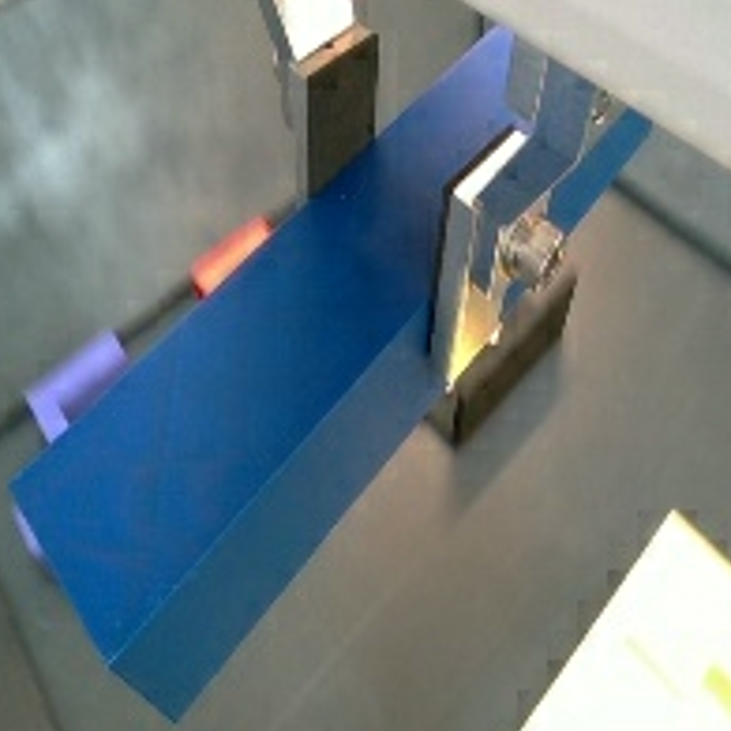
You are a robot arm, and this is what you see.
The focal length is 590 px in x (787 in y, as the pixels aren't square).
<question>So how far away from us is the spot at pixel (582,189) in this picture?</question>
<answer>18.6 centimetres.</answer>
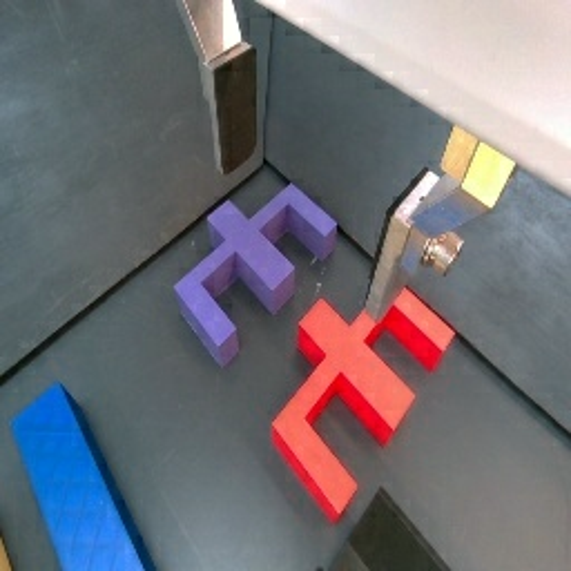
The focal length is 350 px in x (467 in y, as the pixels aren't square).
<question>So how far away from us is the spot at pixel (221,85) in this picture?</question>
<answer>15.7 centimetres.</answer>
